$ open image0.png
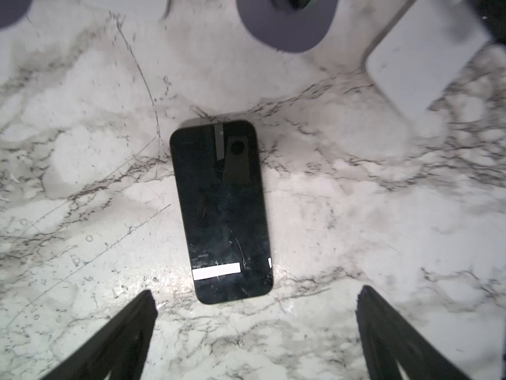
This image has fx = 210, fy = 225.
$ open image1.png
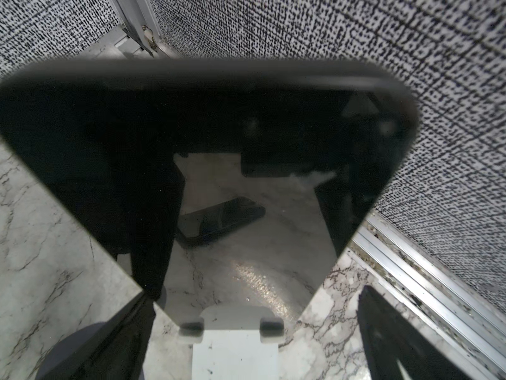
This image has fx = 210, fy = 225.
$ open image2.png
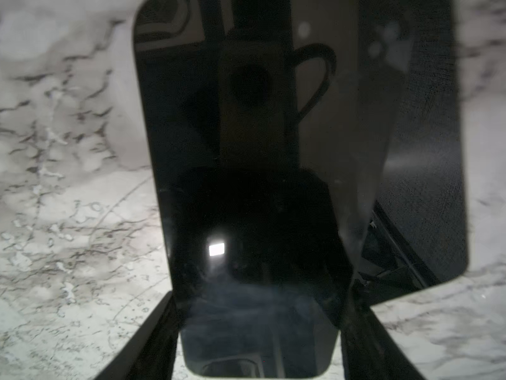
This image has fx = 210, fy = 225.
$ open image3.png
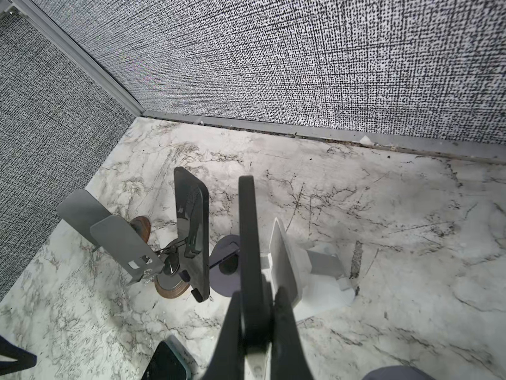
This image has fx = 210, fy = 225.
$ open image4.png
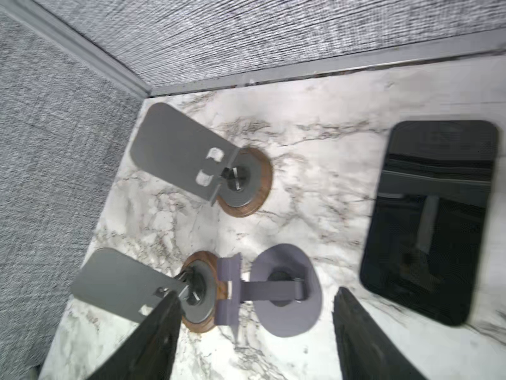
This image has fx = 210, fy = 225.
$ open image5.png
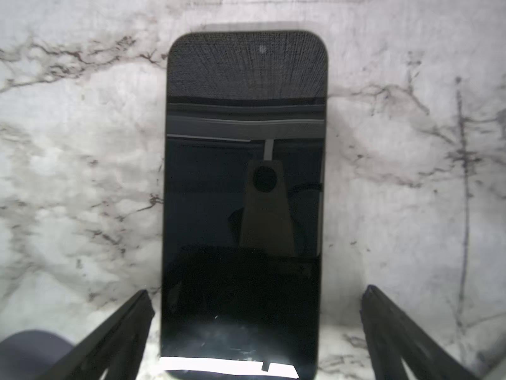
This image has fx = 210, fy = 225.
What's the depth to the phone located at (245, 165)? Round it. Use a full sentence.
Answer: The z-distance from the camera to the phone located at (245, 165) is 10 cm.
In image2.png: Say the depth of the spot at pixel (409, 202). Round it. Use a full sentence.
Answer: Measured from the camera, the spot at pixel (409, 202) is 10 cm away.
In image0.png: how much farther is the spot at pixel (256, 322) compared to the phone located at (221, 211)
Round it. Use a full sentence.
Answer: Measured from the camera, the spot at pixel (256, 322) sits behind the phone located at (221, 211) by 3 cm.
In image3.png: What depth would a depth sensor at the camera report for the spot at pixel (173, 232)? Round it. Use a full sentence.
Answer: The estimated depth of the spot at pixel (173, 232) from the camera is 42 cm.
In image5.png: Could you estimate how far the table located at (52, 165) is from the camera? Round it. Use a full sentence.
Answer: The z-distance from the camera to the table located at (52, 165) is 11 cm.
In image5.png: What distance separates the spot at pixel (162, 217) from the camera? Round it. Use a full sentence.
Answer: The distance between the lens and the spot at pixel (162, 217) is 10 cm.
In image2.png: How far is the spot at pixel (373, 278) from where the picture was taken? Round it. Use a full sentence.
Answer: Along the camera's viewing axis, the spot at pixel (373, 278) is 13 cm out.
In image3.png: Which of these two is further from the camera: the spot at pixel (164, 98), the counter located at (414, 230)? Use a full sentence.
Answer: Given the spot at pixel (164, 98) and the counter located at (414, 230), the farther one from the lens is the spot at pixel (164, 98).
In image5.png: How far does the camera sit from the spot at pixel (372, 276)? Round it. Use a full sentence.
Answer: The estimated depth of the spot at pixel (372, 276) from the camera is 10 cm.
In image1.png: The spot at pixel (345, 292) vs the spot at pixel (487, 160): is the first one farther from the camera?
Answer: Yes
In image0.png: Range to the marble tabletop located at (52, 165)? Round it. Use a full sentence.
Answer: The marble tabletop located at (52, 165) appears at a camera distance of 17 cm.
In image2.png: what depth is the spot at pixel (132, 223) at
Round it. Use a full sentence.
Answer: The z-distance from the camera to the spot at pixel (132, 223) is 11 cm.
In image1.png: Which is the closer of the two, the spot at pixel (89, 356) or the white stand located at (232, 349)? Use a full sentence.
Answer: When the spot at pixel (89, 356) and the white stand located at (232, 349) are compared by distance to the camera, the closer is the spot at pixel (89, 356).
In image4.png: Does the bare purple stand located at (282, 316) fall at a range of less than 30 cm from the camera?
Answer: Yes
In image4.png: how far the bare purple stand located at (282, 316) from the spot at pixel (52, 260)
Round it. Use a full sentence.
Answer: The vector from the bare purple stand located at (282, 316) to the spot at pixel (52, 260) has a length of 62 cm.
